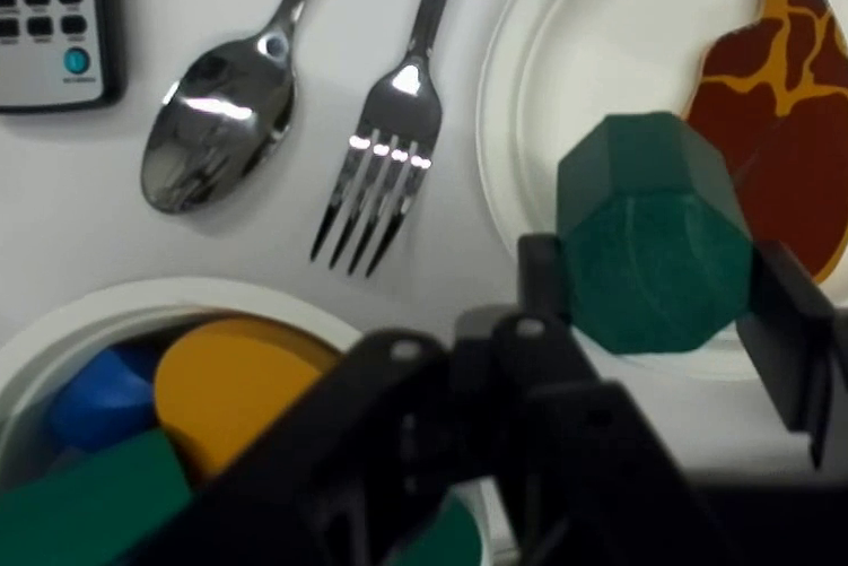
The estimated depth of the blue block from the camera is 23 centimetres.
Relative to the camera, the white plate sits at a depth of 25 centimetres.
The 3D distance between the brown steak at (785,127) and the white plate at (604,16) comes to 6 centimetres.
Measured from the camera, the brown steak is 24 centimetres away.
The blue block has a width of 3 centimetres.
